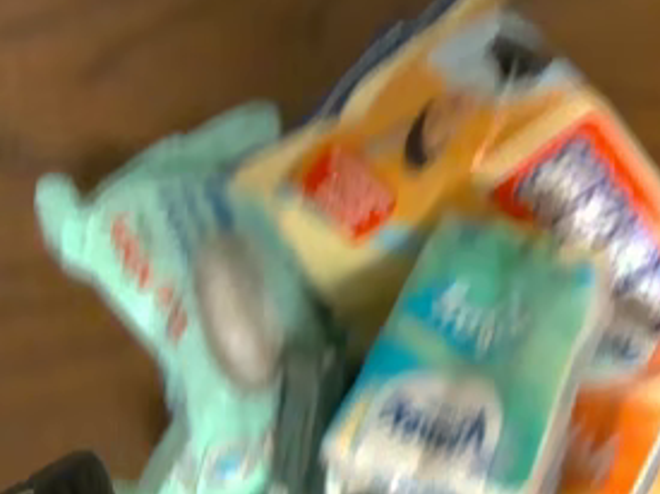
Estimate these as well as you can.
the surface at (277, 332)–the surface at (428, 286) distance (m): 0.048
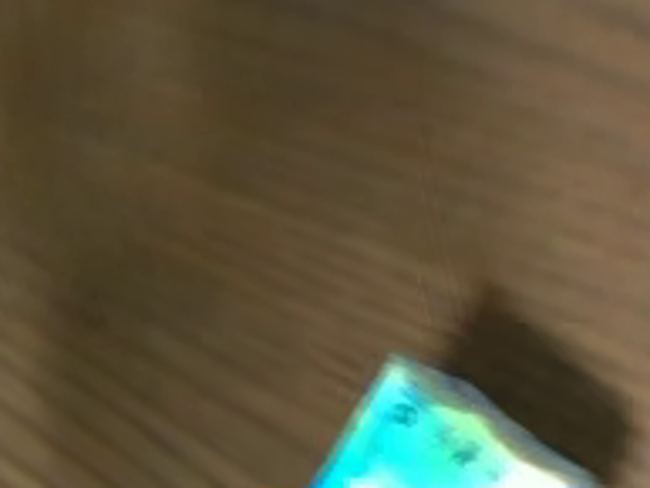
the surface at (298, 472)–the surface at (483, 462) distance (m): 0.080
